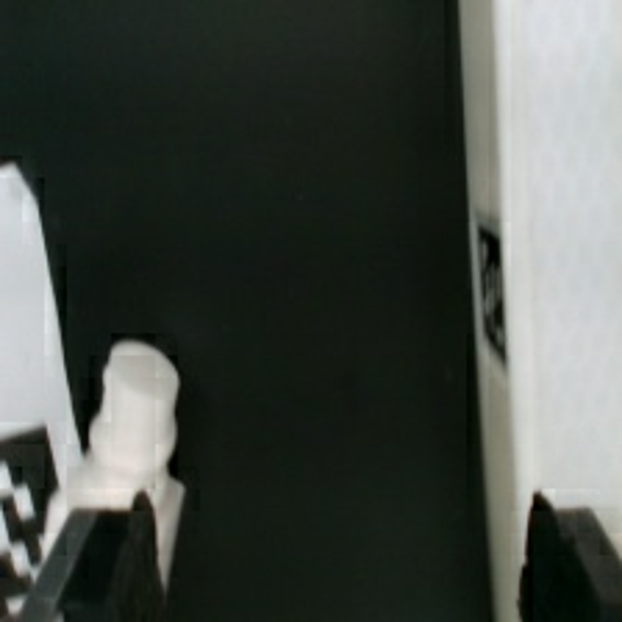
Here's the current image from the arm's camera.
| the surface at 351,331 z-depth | 14.6 cm |
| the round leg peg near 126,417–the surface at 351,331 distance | 7.0 cm |
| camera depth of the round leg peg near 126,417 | 12.6 cm |
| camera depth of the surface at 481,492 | 15.0 cm |
